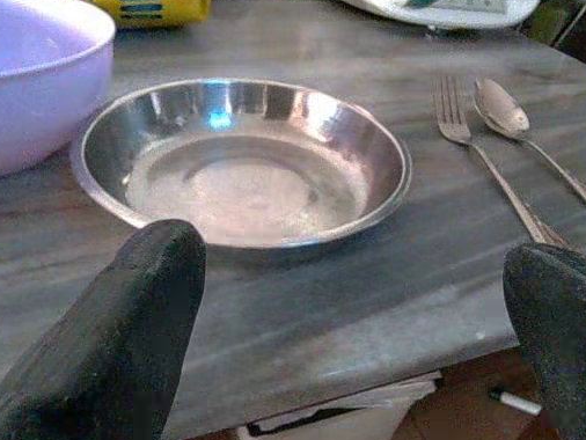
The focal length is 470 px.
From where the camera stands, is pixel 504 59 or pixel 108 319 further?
pixel 504 59

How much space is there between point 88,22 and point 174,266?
22.8 cm

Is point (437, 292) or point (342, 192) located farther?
point (342, 192)

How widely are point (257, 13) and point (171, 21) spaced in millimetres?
133

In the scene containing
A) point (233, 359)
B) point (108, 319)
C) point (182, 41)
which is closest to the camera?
point (108, 319)

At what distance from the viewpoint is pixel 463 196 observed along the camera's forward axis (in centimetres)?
26.1

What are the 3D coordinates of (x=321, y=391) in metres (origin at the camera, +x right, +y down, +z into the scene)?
(0.010, 0.062, 0.169)

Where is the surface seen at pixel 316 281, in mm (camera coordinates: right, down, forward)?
(10, 26, 199)

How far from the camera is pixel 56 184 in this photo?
23.2cm

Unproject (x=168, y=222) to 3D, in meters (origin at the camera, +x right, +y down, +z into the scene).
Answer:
(-0.025, 0.001, 0.096)

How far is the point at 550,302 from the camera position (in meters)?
0.081

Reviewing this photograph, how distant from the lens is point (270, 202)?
0.240 metres

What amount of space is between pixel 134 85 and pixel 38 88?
146mm

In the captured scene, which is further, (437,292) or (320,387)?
(437,292)

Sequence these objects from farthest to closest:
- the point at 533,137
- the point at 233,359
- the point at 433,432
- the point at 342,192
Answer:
the point at 433,432
the point at 533,137
the point at 342,192
the point at 233,359

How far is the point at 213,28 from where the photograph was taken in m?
0.461

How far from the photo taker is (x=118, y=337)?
65 mm

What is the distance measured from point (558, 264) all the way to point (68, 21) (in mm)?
278

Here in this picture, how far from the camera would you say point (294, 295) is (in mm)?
192

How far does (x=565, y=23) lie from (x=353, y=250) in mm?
790

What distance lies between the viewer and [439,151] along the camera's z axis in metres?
0.300

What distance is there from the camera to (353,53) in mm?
446

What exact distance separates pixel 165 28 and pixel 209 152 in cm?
23.6
